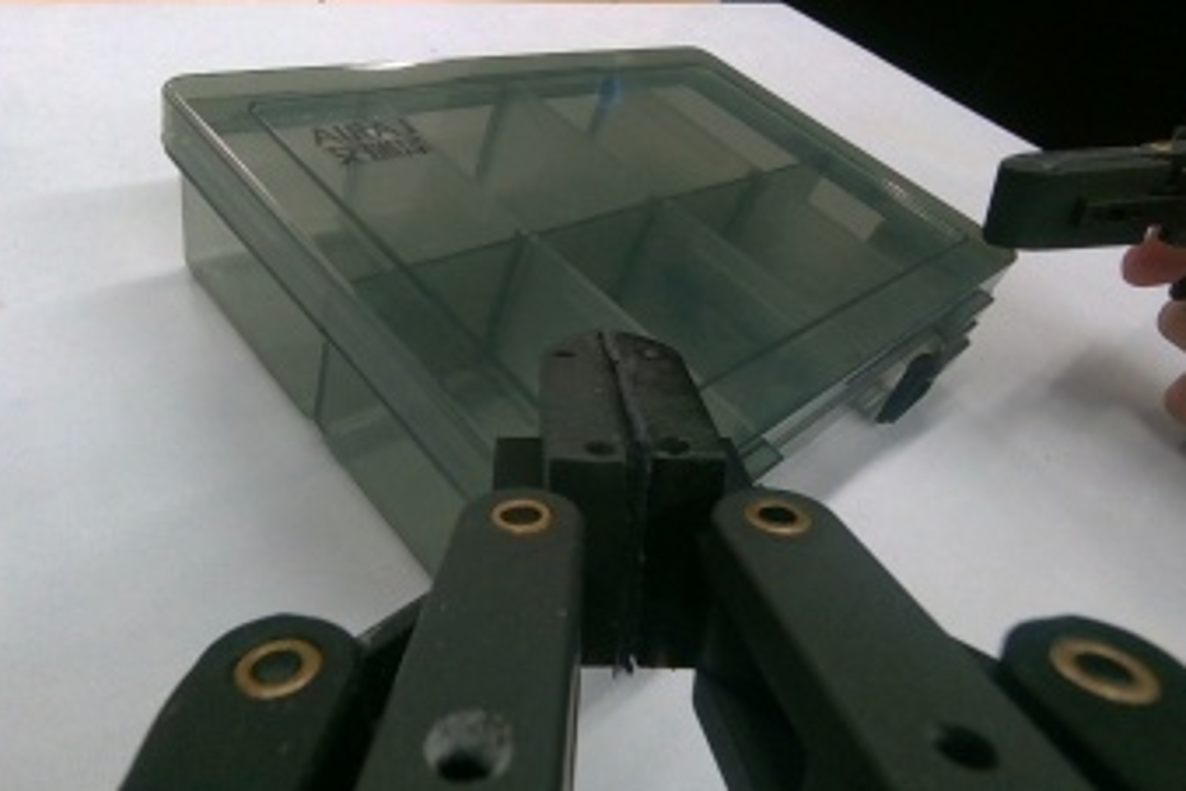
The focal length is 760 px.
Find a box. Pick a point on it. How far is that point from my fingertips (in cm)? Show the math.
Where the fingertips would meet: pixel (592, 402), depth ≈ 11.2 cm
Box: pixel (460, 208), depth ≈ 16.4 cm
Ahead = object depth - fingertip depth = 16.4 - 11.2 = 5.2 cm
Right of the fingertips ≈ -2.4 cm
Down from the fingertips ≈ -4.1 cm
Total distance = √(ahead² + right² + down²) = √(5.2² + (-2.4)² + (-4.1)²) = 7.0 cm
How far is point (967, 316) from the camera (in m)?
0.206
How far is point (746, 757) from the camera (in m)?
0.070
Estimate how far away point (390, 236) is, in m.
0.147
